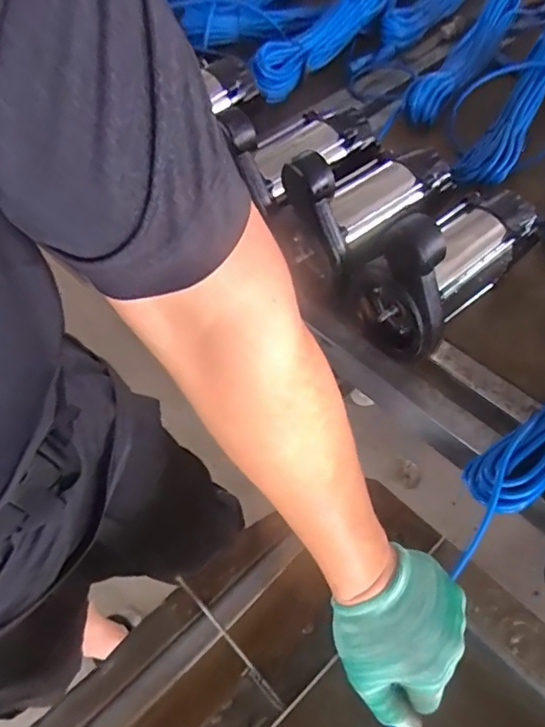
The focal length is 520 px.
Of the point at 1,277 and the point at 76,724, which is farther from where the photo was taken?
the point at 76,724

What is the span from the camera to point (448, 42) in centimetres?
94.8

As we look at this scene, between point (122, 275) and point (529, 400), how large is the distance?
463 mm

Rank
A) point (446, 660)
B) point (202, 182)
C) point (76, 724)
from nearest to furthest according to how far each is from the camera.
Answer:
1. point (202, 182)
2. point (446, 660)
3. point (76, 724)

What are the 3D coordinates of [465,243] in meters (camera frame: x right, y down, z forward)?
(0.223, -0.133, 0.599)

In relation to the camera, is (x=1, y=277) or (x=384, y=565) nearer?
(x=1, y=277)

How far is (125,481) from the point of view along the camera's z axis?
1.798ft

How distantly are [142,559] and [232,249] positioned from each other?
458 millimetres

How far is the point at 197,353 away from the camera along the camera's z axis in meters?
0.282

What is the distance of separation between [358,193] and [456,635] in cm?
55.0

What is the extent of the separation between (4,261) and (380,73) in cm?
83.7

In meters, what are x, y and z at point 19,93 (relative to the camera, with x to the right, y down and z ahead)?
(-0.085, -0.090, 0.206)

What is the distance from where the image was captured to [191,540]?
575 mm

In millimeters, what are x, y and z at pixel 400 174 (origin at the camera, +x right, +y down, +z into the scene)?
(162, -227, 665)

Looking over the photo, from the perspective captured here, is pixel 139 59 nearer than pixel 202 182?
Yes

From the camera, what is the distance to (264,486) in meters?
0.337

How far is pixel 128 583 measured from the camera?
1.266 m

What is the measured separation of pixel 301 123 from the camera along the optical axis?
2.500 feet

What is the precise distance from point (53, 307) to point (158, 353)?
0.072 meters

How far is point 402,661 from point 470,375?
0.335m

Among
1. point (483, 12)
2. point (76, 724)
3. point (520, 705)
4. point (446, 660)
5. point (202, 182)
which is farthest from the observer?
point (483, 12)

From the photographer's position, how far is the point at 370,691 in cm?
35.4

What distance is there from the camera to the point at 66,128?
21.2 cm
